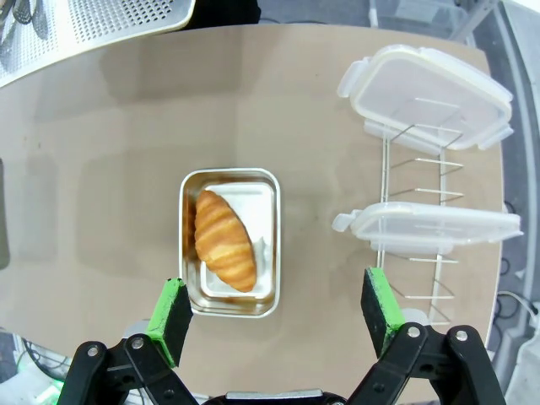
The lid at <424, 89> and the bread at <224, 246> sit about 30.3 cm from each other.
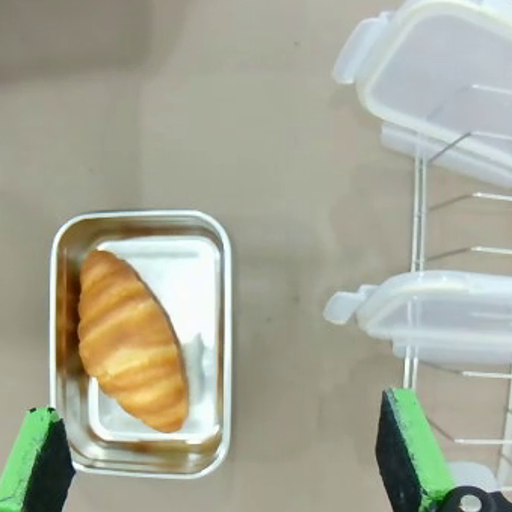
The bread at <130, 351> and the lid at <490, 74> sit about 30.3 cm from each other.
